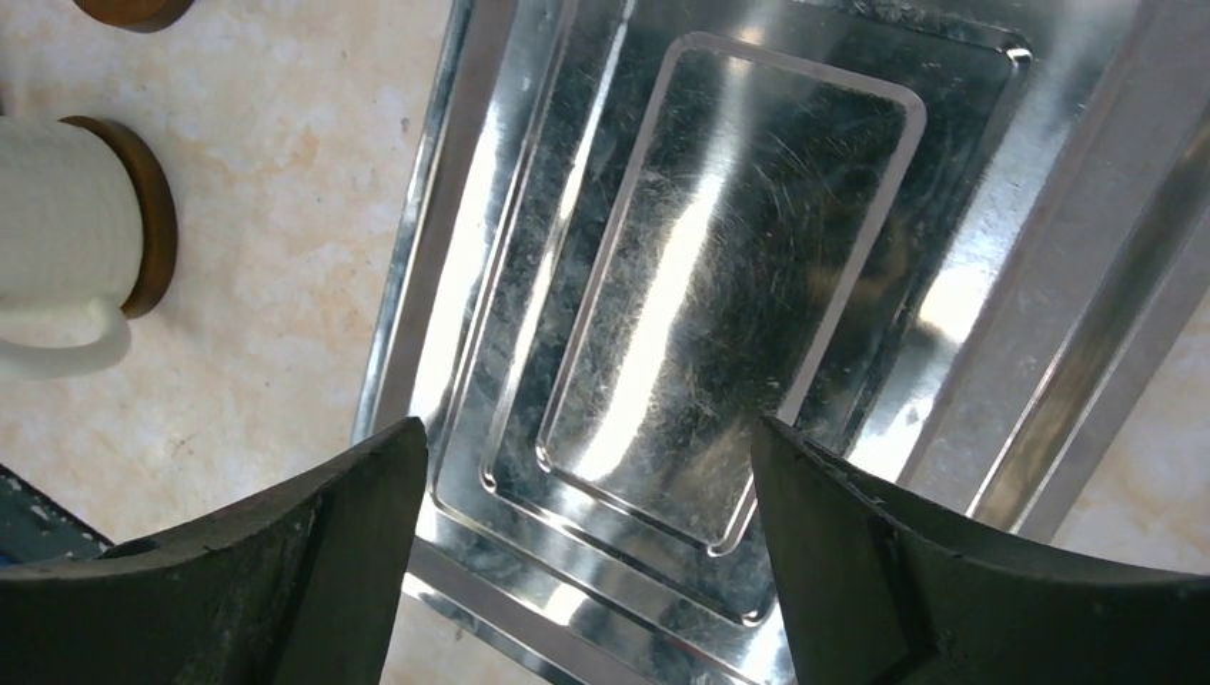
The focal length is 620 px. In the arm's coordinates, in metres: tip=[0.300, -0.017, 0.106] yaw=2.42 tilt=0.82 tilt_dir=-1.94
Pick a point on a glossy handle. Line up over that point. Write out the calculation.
Glossy handle: pixel (27, 363)
Spot straight below the gripper: (676, 374)
Gap right in the image ≈ -0.274 m
Gap up in the image ≈ -0.002 m
Image right, in the arm's axes = (cos(yaw), sin(yaw)) = (cos(2.42), sin(2.42)) = (-0.751, 0.661)
Image up, in the arm's axes = (-sin(yaw), cos(yaw)) = (-0.661, -0.751)
Move = gap right × image right + gap up × image up = -0.274 × (-0.751, 0.661) + (-0.002) × (-0.661, -0.751) = (0.207, -0.180) m
Goal = tip + move = (0.300, -0.017) + (0.207, -0.180) = (0.507, -0.197) m
Length of the move = √(0.207² + (-0.180)²) = 0.274 m
Already lined up (within 0.02 m)? 0.274 ≥ 0.02, so no
